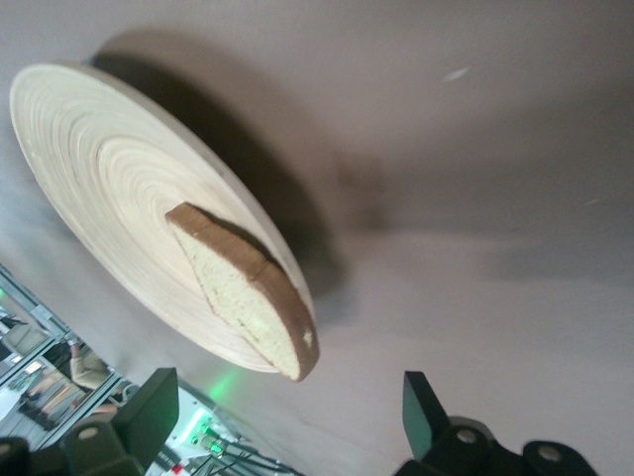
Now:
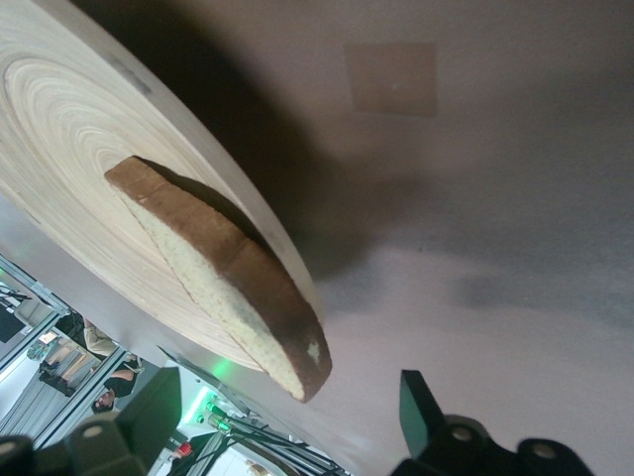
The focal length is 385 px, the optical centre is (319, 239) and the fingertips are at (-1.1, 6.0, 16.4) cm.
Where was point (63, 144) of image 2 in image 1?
[128, 190]
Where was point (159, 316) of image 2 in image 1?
[180, 328]
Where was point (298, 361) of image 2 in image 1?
[297, 343]
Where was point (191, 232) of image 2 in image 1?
[231, 256]
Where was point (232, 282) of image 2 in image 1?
[258, 288]
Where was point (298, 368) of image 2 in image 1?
[297, 348]
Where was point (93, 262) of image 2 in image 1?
[130, 281]
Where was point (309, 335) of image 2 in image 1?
[306, 326]
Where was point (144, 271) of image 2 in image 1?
[171, 289]
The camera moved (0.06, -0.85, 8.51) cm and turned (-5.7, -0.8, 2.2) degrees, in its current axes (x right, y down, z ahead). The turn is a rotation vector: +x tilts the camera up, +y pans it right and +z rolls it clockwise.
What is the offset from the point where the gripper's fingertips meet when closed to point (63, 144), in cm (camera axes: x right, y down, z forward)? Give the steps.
Match in image 1: (128, 190)
Lens distortion: small
Corrected for the turn = (128, 190) rotated by (5.7, 0.8, -2.2) degrees = (129, 158)
Shift in x = 129 - 63 = 66 px
Pixels from centre = 129 - 319 = -190 px
Depth = (focal length * move right - pixels from centre * move ahead) / shift = (385 * 0.06 - (-190) * 8.51) / 66 = (23.1 - (-1616.9)) / 66 = 1640 / 66 = 24.8 cm
Right of the camera: about -16.7 cm
Down from the camera: about -6.2 cm
Offset = (right, down, depth) - fingertips = (-16.7, -6.2, 24.8) - (-1.1, 6.0, 16.4) = (-15.6, -12.2, 8.4) cm
Would the fingertips close on that exact spot? no
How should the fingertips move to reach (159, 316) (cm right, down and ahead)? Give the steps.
Match in image 1: (180, 328)
Lens distortion: small
Corrected for the turn = (180, 328) rotated by (5.7, 0.8, -2.2) degrees = (191, 293)
Shift in x = 191 - 159 = 32 px
Pixels from centre = 191 - 319 = -128 px
Depth = (focal length * move right - pixels from centre * move ahead) / shift = (385 * 0.06 - (-128) * 8.51) / 32 = (23.1 - (-1089.28)) / 32 = 1112.38 / 32 = 34.8 cm
Right of the camera = (x - centre x) * depth / focal length = (159 - 319) * 34.8 / 385 = -14.5 cm
Down from the camera = (y - centre y) * depth / focal length = (316 - 239) * 34.8 / 385 = 7.0 cm
Offset = (right, down, depth) - fingertips = (-14.5, 7.0, 34.8) - (-1.1, 6.0, 16.4) = (-13.4, 1.0, 18.4) cm
Would the fingertips close on that exact spot? no
